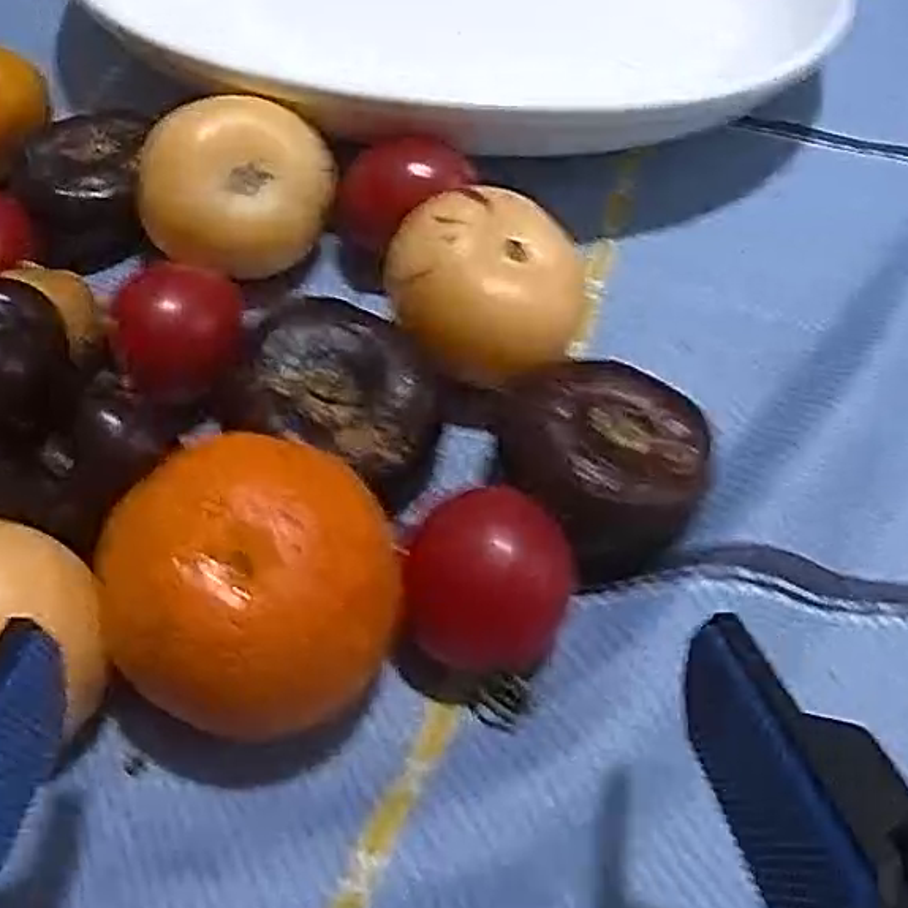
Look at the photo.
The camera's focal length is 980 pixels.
> With the origin at the orange fruit at pixel (244, 563) and x increasing to the left in the image, is the dark brown fruit at pixel (605, 442)'s x coordinate negative or positive?
negative
> Imagine a barrier running down the right edge of the frame. Which would be nearer to it sideways, the orange fruit at pixel (244, 563) or the dark brown fruit at pixel (605, 442)?
the dark brown fruit
